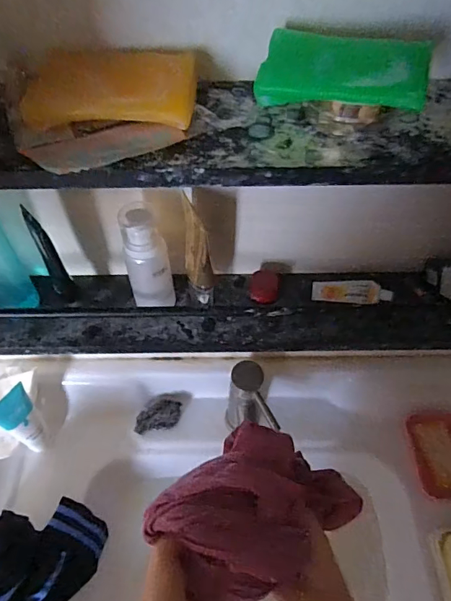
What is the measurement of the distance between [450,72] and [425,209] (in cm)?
15.2

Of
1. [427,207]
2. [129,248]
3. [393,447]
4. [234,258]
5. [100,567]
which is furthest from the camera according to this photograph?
[393,447]

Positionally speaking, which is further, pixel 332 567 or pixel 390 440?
pixel 390 440

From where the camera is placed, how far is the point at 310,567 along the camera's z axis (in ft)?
1.417

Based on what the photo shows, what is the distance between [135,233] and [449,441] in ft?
1.920

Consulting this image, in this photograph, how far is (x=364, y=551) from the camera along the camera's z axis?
694 millimetres

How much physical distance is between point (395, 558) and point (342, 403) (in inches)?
9.28

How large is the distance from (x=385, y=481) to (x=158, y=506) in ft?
1.481

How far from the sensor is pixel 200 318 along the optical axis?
0.504 m

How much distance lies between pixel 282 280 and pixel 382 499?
1.381 ft

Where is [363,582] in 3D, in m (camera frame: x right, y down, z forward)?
(0.208, 0.424, 0.674)

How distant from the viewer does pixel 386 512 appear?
0.700 metres

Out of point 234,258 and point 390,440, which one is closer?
point 234,258

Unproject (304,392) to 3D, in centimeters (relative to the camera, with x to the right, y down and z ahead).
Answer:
(13.7, 16.0, 77.9)

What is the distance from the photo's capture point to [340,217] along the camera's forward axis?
1.651 feet

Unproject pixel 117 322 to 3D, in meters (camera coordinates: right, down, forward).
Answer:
(-0.120, 0.024, 0.500)

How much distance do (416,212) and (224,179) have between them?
265mm

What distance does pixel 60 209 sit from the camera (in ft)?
1.494

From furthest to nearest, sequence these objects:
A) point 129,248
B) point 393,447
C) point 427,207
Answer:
point 393,447
point 427,207
point 129,248

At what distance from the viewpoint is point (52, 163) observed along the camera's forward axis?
29.5 centimetres

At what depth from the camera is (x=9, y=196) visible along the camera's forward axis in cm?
42.0

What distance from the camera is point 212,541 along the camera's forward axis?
1.293ft
